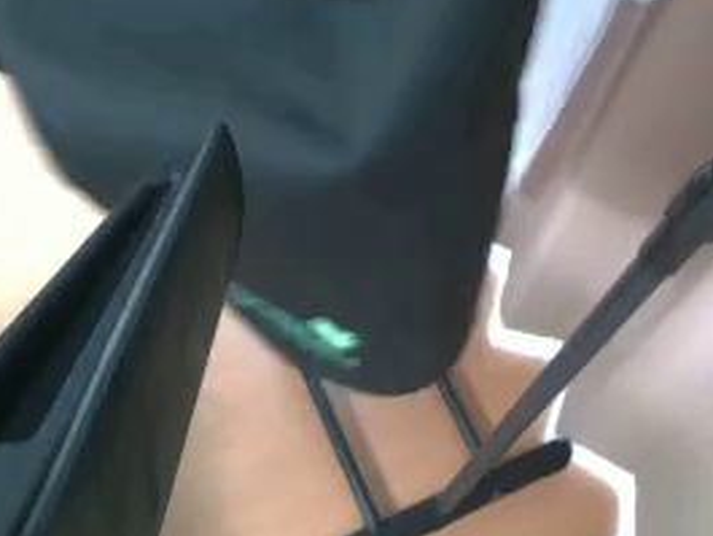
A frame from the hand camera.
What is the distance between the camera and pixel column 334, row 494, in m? Looks like 1.150 m.
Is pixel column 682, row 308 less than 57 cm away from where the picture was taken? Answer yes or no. No
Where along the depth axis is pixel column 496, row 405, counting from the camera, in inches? Roughly 48.9 in from the viewpoint.
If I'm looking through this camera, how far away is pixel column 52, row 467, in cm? Depth: 9.9 cm.
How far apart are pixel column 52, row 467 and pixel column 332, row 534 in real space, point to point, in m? Estimated: 1.075 m.
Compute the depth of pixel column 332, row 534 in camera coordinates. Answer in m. It's 1.128 m away.
